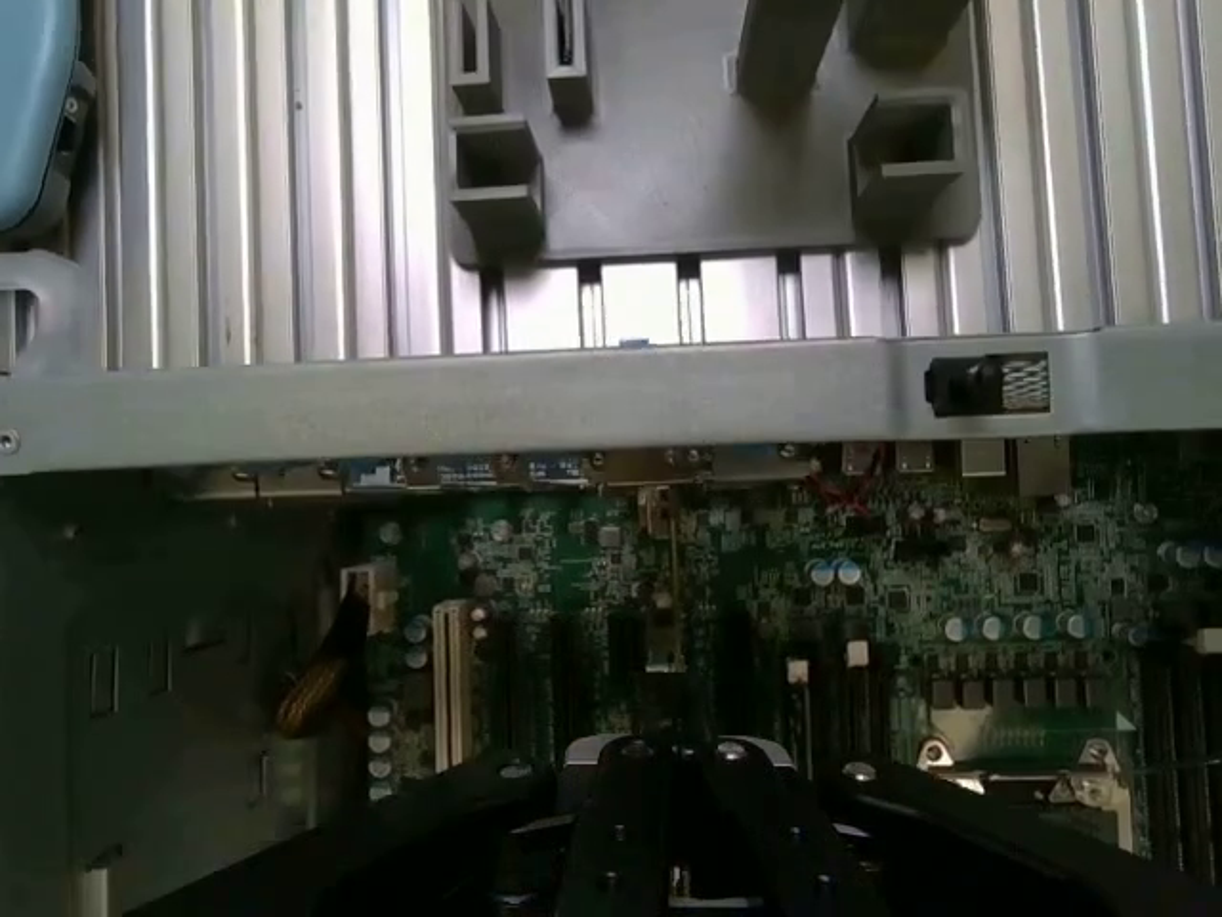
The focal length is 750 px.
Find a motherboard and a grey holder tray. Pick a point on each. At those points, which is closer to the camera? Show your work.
Motherboard: pixel (995, 621), depth ≈ 25.9 cm
Grey holder tray: pixel (608, 138), depth ≈ 30.0 cm
Depths: 25.9 < 30.0
Closer: motherboard
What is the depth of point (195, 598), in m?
0.19
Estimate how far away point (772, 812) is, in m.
0.09
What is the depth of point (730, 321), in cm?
29.9
